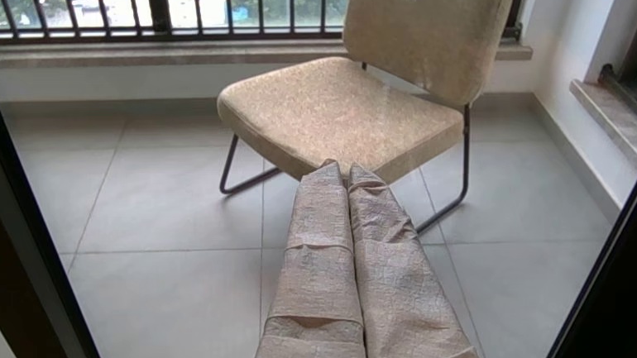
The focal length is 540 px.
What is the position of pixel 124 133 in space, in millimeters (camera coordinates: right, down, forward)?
(-786, -181, 2176)

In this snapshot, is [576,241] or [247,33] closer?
[576,241]

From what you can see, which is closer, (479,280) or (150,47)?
(479,280)

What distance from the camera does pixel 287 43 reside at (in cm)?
219.6

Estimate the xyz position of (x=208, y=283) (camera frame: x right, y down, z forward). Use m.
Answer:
(-0.325, 0.316, 1.580)

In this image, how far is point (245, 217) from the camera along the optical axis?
5.941 feet

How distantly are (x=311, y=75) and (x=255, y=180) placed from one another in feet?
1.45

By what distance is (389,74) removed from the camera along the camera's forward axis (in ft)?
5.95

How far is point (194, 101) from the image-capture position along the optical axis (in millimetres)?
2302

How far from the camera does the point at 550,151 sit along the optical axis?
2.08m

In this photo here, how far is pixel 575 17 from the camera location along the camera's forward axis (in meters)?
2.02

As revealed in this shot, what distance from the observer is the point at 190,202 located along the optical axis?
1862 millimetres

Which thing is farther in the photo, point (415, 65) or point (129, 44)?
point (129, 44)

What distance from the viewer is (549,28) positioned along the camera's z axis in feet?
7.10

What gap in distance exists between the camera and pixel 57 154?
80.97 inches

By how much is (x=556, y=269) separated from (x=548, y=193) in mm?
357

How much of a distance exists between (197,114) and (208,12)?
412 millimetres

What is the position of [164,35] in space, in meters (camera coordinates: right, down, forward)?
(-0.630, -0.582, 2.225)

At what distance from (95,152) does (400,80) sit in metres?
1.19

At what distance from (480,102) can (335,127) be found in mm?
1033

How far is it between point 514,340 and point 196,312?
34.52 inches
